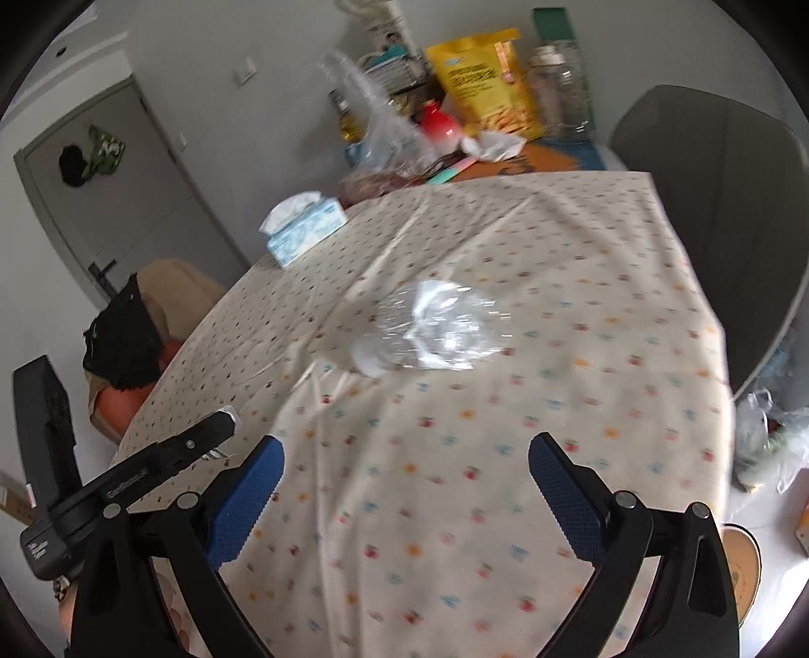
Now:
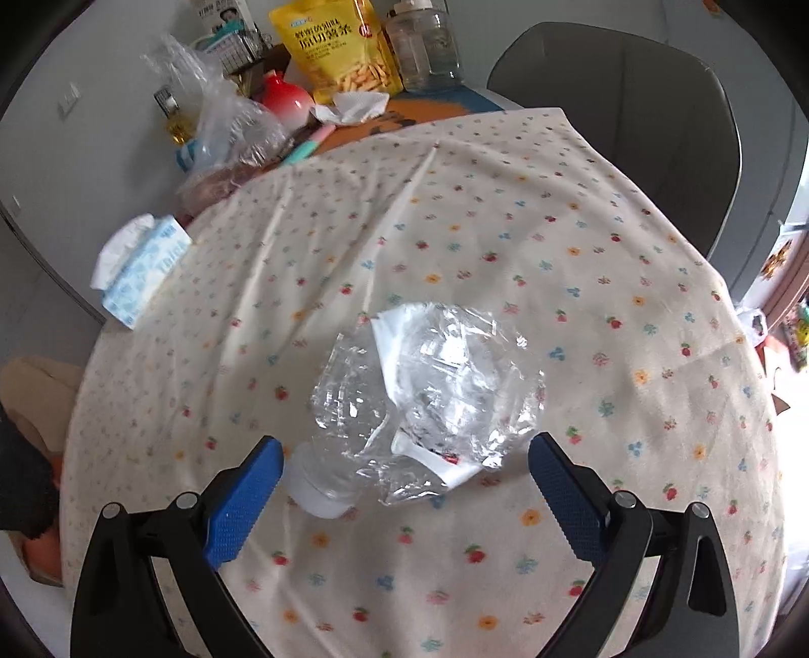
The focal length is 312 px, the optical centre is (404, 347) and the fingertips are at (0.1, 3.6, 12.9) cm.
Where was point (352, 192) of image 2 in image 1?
[464, 216]
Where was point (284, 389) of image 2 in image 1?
[374, 317]
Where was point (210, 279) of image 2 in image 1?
[353, 251]
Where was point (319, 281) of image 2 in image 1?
[420, 267]
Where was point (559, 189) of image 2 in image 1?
[601, 238]
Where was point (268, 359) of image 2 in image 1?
[373, 301]
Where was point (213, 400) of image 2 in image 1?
[331, 316]
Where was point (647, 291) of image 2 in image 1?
[624, 315]
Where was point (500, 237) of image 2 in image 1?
[536, 264]
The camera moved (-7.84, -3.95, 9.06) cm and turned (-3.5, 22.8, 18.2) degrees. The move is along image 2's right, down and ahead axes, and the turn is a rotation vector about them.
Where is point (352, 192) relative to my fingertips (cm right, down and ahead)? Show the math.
In image 1: (464, 216)
Lens distortion: too large to triangulate
Depth by eye ≈ 25.9 cm
Right of the camera ≈ -4.8 cm
Down from the camera ≈ -14.2 cm
From the fingertips = (right, down, depth) - fingertips = (-4.8, -14.2, 25.9) - (0.1, 3.6, 12.9) = (-4.9, -17.8, 13.0) cm
Between the fingers? no
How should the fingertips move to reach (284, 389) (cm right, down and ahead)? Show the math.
In image 1: (374, 317)
Lens distortion: small
Corrected for the turn = (374, 317) rotated by (3.5, -22.8, -18.2) degrees = (225, 326)
Parallax in y = 326 - 389 = -63 px
Pixels from centre = 326 - 347 = -21 px
Depth = (focal length * move down - pixels from centre * move ahead) / parallax = (312 * (-3.95) - (-21) * 9.06) / (-63) = (-1232.4 - (-190.26)) / (-63) = -1042.14 / (-63) = 16.5 cm
Right of the camera ≈ -6.8 cm
Down from the camera ≈ 2.4 cm
From the fingertips = (right, down, depth) - fingertips = (-6.8, 2.4, 16.5) - (0.1, 3.6, 12.9) = (-6.9, -1.2, 3.6) cm
Between the fingers? no
